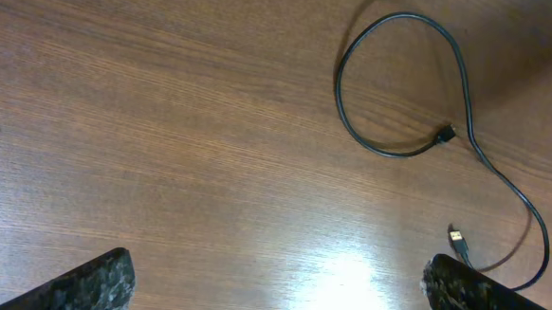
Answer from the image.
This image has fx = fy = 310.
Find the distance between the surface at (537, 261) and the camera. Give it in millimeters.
440 mm.
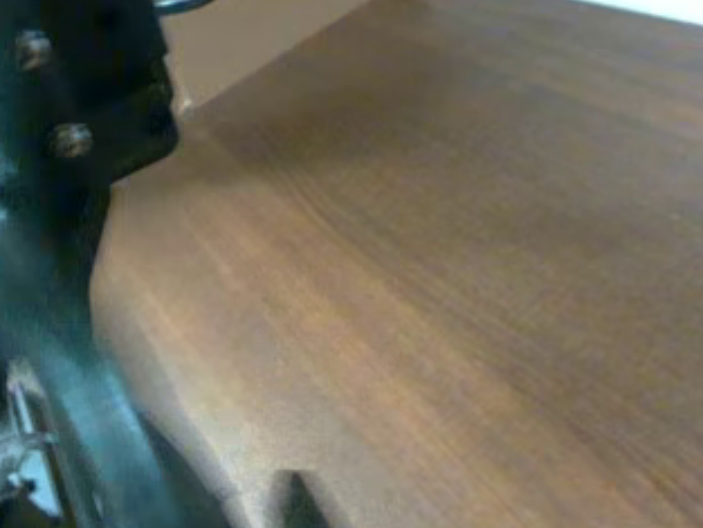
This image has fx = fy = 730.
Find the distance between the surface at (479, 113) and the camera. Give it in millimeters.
782 mm.
